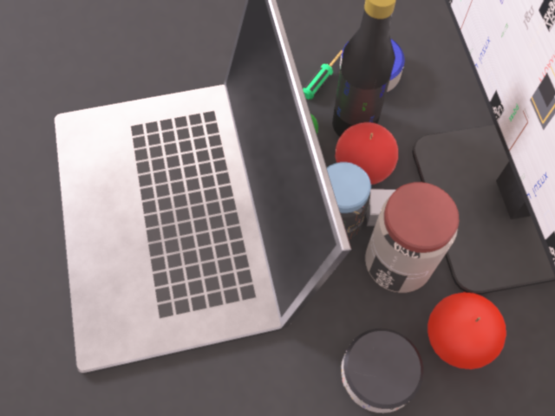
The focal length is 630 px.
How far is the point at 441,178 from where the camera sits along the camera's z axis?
789mm

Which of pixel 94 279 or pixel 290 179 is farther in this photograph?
pixel 94 279

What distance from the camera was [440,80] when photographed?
0.868 meters

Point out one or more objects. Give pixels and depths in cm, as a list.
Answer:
- screwdriver (319, 79): 84.4 cm
- bottle (365, 68): 69.2 cm
- can (381, 370): 66.0 cm

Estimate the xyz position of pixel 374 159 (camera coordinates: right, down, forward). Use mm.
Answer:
(114, -57, 738)

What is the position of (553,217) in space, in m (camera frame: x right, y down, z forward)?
(0.285, 0.009, 0.644)

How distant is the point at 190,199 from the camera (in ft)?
2.528

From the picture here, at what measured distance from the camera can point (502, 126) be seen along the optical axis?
724 millimetres

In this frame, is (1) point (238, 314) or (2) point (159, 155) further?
(2) point (159, 155)

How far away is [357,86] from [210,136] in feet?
0.678

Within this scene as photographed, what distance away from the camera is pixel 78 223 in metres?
0.757

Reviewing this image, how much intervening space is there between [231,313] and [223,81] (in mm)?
332

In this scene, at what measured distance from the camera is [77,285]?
72.3 cm

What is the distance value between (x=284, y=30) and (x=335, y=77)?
252 mm

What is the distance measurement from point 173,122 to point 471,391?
0.487 meters

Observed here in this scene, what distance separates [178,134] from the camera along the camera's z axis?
81.1 cm

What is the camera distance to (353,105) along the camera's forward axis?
0.752m

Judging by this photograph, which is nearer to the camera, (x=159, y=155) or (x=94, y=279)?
(x=94, y=279)
